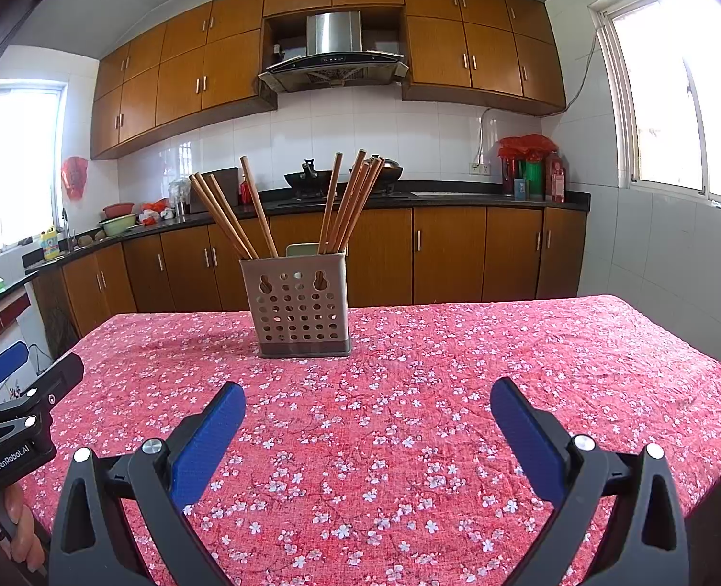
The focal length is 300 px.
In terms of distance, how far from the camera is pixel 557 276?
156.5 cm

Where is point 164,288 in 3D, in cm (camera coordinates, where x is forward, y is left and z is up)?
(161.5, 126.8, 3.4)

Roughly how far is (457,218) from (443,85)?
83.8 centimetres

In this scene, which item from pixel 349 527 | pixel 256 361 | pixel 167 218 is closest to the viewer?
pixel 349 527

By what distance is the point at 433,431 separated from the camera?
0.254m

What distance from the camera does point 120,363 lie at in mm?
355

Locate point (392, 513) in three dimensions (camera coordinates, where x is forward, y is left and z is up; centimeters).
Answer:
(17.6, -2.3, -16.5)

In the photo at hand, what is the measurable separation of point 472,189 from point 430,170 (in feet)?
1.110

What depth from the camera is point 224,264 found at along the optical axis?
5.112ft

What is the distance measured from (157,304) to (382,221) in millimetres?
1563

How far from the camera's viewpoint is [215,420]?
0.086 meters

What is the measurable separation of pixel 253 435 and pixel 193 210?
85.22 inches

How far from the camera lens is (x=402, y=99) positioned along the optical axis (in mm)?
1728

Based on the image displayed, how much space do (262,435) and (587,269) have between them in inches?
78.50

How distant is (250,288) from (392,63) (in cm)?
166.4

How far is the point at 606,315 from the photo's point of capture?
44.0cm

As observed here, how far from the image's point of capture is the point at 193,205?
1.908m

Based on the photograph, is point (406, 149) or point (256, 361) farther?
point (406, 149)

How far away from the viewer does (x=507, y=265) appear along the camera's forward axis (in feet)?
5.104

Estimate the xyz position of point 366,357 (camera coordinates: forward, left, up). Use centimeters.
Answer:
(38.5, -0.8, -8.6)

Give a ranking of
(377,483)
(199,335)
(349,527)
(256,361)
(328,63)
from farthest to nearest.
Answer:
(328,63), (199,335), (256,361), (377,483), (349,527)

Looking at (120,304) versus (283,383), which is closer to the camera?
(283,383)

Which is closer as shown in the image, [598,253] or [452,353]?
[452,353]
